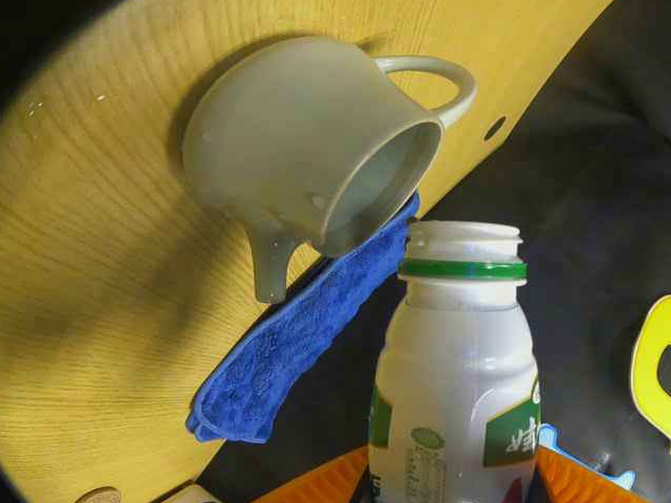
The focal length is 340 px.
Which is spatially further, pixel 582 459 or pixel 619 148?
pixel 619 148

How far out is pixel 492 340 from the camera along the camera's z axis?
0.074 metres

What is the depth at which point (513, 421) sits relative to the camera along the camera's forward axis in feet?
0.216

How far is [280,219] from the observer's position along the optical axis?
103 mm

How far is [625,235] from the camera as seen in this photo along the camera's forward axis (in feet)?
1.486

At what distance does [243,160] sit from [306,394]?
1.408 feet

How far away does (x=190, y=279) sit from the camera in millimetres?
180

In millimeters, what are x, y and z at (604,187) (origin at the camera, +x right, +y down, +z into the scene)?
(479, -164, 466)

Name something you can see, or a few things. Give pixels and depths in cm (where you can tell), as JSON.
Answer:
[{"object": "white water bottle", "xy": [455, 411]}, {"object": "folded blue cloth", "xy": [288, 348]}, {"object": "grey teapot", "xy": [309, 155], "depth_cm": 8.9}]

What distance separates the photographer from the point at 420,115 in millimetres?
91

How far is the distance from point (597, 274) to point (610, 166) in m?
0.247

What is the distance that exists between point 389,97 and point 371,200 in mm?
46

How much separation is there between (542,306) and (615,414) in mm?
258

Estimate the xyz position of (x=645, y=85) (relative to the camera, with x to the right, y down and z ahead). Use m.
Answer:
(0.556, -0.442, 0.379)

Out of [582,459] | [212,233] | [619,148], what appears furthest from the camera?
[619,148]

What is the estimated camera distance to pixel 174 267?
0.162 m

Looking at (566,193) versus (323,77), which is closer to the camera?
(323,77)

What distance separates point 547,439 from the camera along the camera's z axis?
1.113 feet
